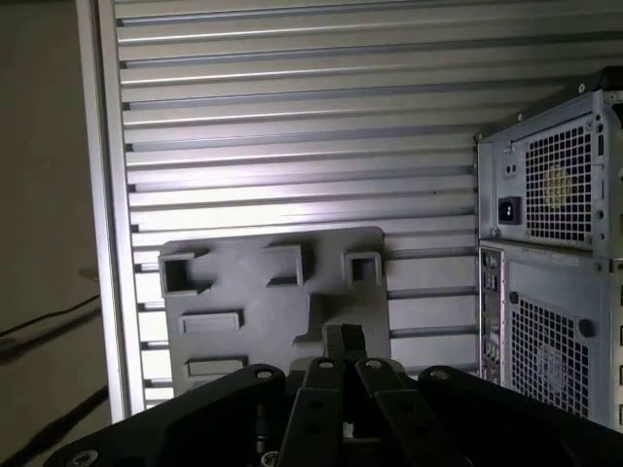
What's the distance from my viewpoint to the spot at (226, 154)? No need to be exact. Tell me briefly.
37 cm from the camera.
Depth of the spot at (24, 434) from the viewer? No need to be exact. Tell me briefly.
Its depth is about 121 cm.
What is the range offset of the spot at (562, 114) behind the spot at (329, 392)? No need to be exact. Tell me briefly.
I'd say 15 cm.
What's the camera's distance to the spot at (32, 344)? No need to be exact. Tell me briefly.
Estimated at 119 cm.
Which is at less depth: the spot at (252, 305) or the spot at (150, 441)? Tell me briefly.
The spot at (150, 441) is nearer.
